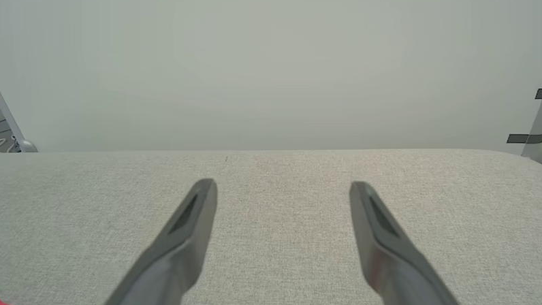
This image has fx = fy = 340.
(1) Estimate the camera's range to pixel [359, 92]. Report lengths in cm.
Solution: Depth: 64.3 centimeters.
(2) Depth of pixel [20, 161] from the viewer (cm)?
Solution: 52.9 centimeters from the camera.
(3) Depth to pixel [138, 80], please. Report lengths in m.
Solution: The depth is 0.711 meters.
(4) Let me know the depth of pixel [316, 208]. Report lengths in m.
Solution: I'd estimate 0.375 meters.
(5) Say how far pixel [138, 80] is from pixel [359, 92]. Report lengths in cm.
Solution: About 45.8 centimeters.
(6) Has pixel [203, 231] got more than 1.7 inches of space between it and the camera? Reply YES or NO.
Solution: YES
